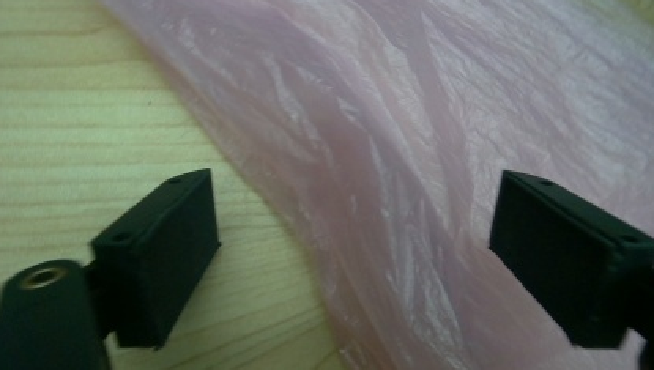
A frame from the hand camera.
Find the depth of pixel (325, 321). Tell me briefly.
=> Maybe 3.8 inches.
What's the spatial distance between pixel (635, 156) and pixel (81, 123)? Tell me briefly.
=> Roughly 8.5 inches in a straight line.
How far into the scene is pixel (84, 57), counting from the camera? Tell me briefly.
=> 4.8 inches or so.
Nearer to camera: pixel (148, 307), or pixel (81, 123)? Tell me briefly.
=> Pixel (148, 307).
